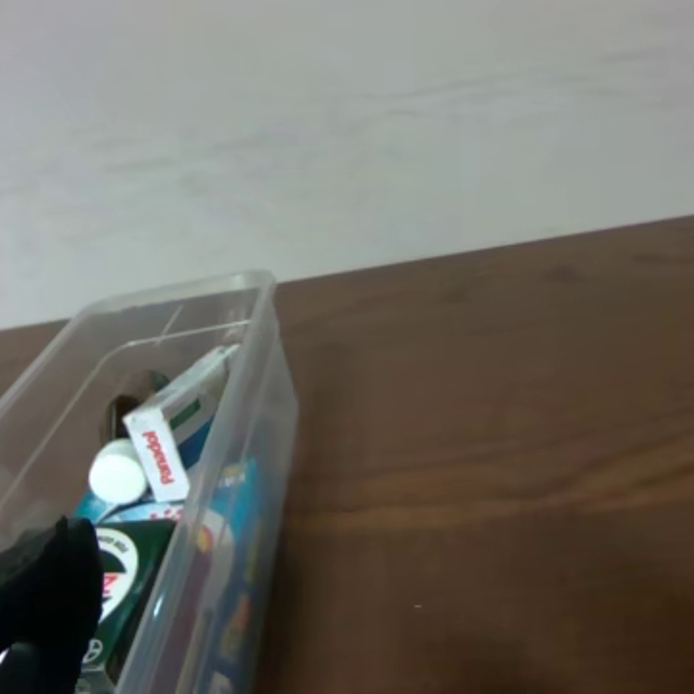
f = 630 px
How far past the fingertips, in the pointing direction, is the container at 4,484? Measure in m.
0.171
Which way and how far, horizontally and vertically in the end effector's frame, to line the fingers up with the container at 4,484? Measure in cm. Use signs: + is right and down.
-19.7, 11.5
